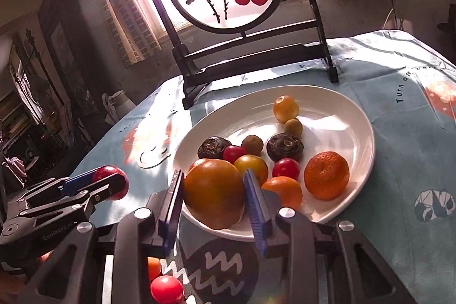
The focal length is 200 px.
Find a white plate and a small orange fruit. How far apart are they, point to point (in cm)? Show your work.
White plate: at (336, 124), depth ≈ 23.6 cm
Small orange fruit: at (284, 107), depth ≈ 27.2 cm
Gap in the image plane ≈ 6.8 cm
Depth gap = 27.2 − 23.6 = 3.6 cm
Total distance = √(gap in the image plane² + depth gap²) = √(6.8² + 3.6²) = 7.7 cm
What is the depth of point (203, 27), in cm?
45.6
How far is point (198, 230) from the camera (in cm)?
20.0
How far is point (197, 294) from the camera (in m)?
0.137
